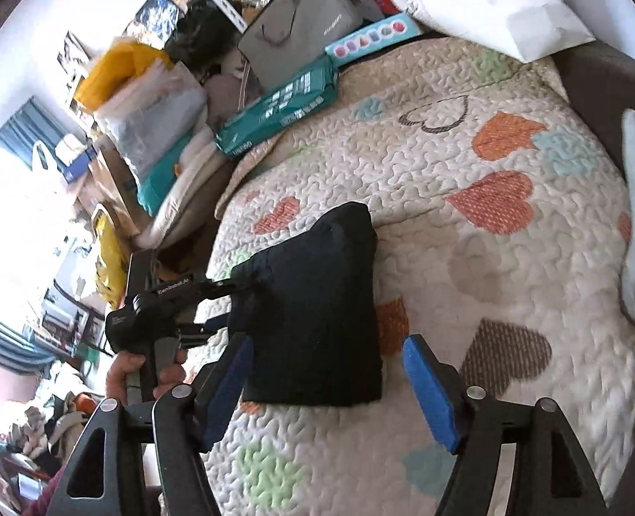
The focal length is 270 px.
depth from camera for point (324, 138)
0.494 m

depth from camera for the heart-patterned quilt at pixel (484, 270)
0.210 m

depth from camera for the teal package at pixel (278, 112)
0.484 m

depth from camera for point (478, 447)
0.048 m

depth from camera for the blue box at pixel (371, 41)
0.407 m

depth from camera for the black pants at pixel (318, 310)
0.223 m

